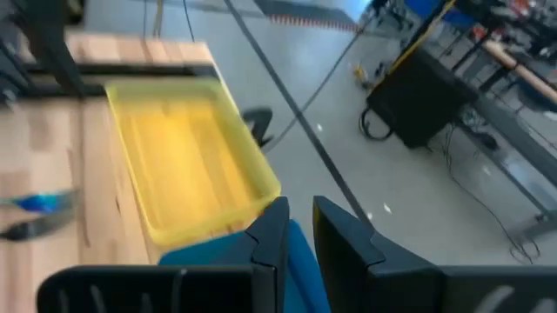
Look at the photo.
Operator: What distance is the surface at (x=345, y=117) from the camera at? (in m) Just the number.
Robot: 2.21
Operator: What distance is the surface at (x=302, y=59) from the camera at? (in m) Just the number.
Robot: 2.51
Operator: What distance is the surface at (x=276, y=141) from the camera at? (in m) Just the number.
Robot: 1.78
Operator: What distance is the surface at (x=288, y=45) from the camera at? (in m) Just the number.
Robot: 2.58
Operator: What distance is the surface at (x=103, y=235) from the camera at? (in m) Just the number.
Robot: 0.35
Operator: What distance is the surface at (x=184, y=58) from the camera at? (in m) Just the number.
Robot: 0.61
